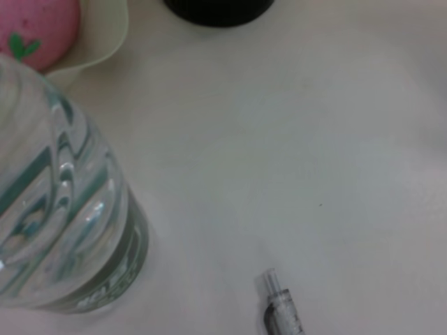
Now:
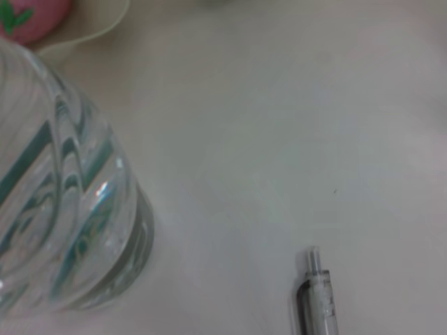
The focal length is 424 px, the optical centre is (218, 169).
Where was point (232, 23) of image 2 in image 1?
[223, 49]
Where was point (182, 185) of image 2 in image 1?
[177, 198]
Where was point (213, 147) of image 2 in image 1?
[206, 163]
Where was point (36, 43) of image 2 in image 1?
[44, 70]
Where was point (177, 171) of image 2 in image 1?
[172, 185]
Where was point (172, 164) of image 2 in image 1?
[168, 179]
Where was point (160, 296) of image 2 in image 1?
[157, 302]
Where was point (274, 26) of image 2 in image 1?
[262, 51]
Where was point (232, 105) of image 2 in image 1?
[223, 123]
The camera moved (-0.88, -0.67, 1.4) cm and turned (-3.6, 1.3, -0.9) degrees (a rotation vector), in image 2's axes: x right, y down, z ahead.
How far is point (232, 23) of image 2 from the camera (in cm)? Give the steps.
Same point in image 1: (223, 49)
Lens distortion: small
Corrected for the turn = (223, 49) rotated by (3.6, -1.3, 0.9) degrees = (216, 20)
Parallax in x = 216 − 232 = -16 px
Pixels from centre = 216 − 218 = -2 px
Depth = (focal length × move right − pixels from centre × move ahead) ÷ parallax = (424 × (-0.88) − (-2) × 1.4) ÷ (-16) = (-373.12 − (-2.8)) ÷ (-16) = -370.32 ÷ (-16) = 23.1 cm
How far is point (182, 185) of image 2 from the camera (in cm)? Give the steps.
Same point in image 1: (177, 198)
Lens distortion: small
Corrected for the turn = (177, 198) rotated by (3.6, -1.3, 0.9) degrees = (167, 171)
Parallax in x = 167 − 182 = -15 px
Pixels from centre = 167 − 218 = -51 px
Depth = (focal length × move right − pixels from centre × move ahead) ÷ parallax = (424 × (-0.88) − (-51) × 1.4) ÷ (-15) = (-373.12 − (-71.4)) ÷ (-15) = -301.72 ÷ (-15) = 20.1 cm
